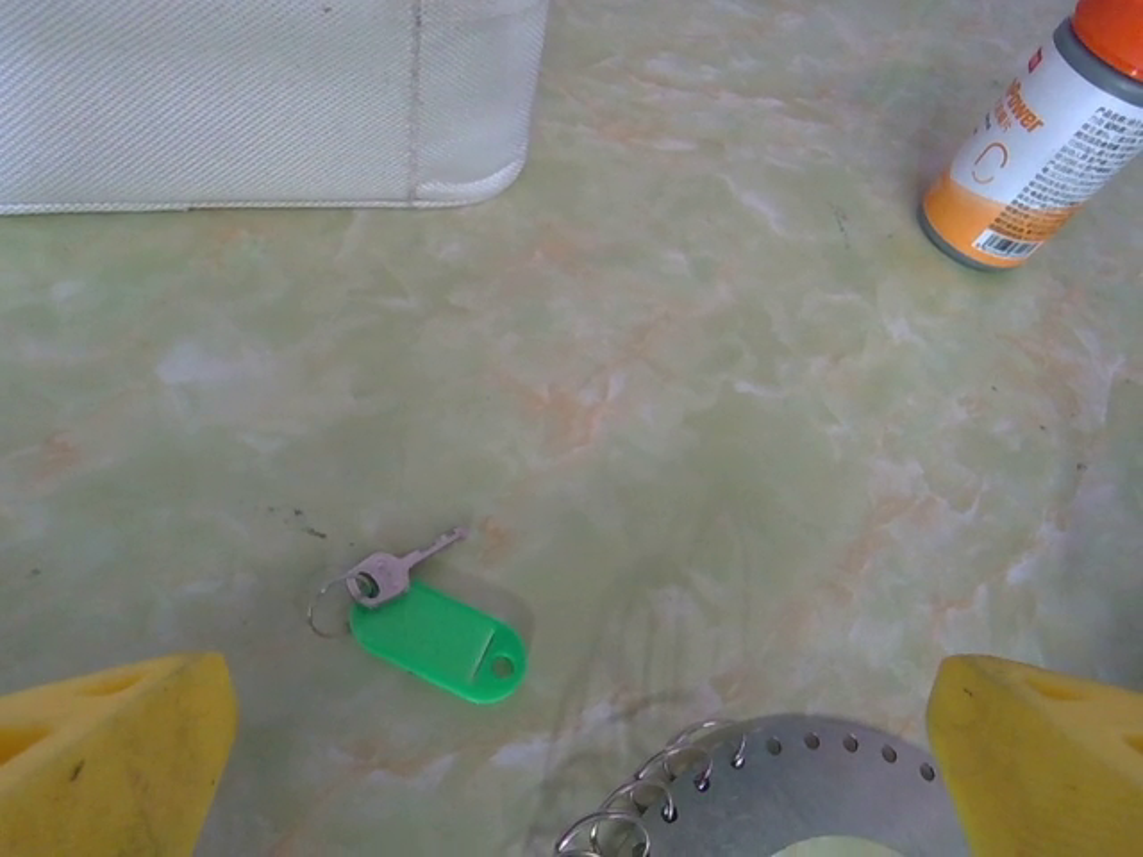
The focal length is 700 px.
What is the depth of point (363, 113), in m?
0.22
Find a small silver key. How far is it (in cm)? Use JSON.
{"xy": [379, 579], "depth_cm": 18.7}
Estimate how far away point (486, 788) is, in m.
0.17
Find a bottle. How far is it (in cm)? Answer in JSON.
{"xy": [1061, 129], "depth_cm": 25.6}
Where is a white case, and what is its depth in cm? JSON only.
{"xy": [145, 106], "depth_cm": 20.4}
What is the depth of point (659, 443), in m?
0.23
